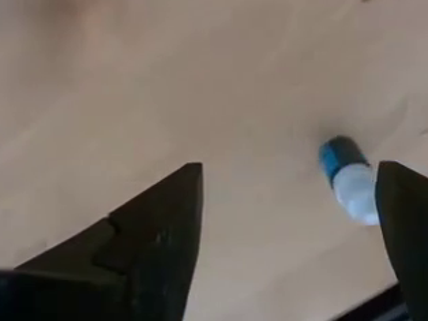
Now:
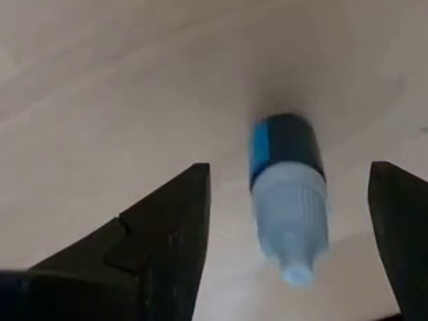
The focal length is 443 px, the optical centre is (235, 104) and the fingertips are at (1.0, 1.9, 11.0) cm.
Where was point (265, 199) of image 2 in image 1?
[343, 190]
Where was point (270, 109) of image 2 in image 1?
[328, 136]
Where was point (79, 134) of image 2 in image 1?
[211, 173]
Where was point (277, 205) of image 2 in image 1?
[351, 192]
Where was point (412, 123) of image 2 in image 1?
[415, 129]
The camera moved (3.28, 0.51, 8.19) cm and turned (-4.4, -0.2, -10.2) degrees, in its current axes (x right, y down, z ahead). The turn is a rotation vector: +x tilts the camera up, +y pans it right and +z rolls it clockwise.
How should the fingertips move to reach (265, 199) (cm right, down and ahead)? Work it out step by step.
Same point in image 1: (343, 190)
Lens distortion: small
With the camera's turn undone = (343, 190) rotated by (4.4, 0.2, 10.2) degrees = (329, 173)
Parallax in x = 329 − 265 = 64 px
Pixels from centre = 329 − 235 = 94 px
Depth = (focal length × move right − pixels from centre × move ahead) / parallax = (443 × 3.28 − 94 × 8.19) / 64 = (1453.04 − 769.86) / 64 = 683.18 / 64 = 10.7 cm
Right of the camera = (x − centre x) × depth / focal length = (265 − 235) × 10.7 / 443 = 0.7 cm
Down from the camera = (y − centre y) × depth / focal length = (199 − 104) × 10.7 / 443 = 2.3 cm
Offset = (right, down, depth) − fingertips = (0.7, 2.3, 10.7) − (1.0, 1.9, 11.0) = (-0.3, 0.4, -0.3) cm
Between the fingers? yes
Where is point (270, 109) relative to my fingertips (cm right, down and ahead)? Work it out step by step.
Same point in image 1: (328, 136)
Lens distortion: small
With the camera's turn undone = (328, 136) rotated by (4.4, 0.2, 10.2) degrees = (325, 118)
Parallax in x = 325 − 270 = 55 px
Pixels from centre = 325 − 235 = 90 px
Depth = (focal length × move right − pixels from centre × move ahead) / parallax = (443 × 3.28 − 90 × 8.19) / 55 = (1453.04 − 737.1) / 55 = 715.94 / 55 = 13.0 cm
Right of the camera = (x − centre x) × depth / focal length = (270 − 235) × 13.0 / 443 = 1.0 cm
Down from the camera = (y − centre y) × depth / focal length = (109 − 104) × 13.0 / 443 = 0.1 cm
Offset = (right, down, depth) − fingertips = (1.0, 0.1, 13.0) − (1.0, 1.9, 11.0) = (0.0, -1.8, 2.0) cm
Between the fingers? no
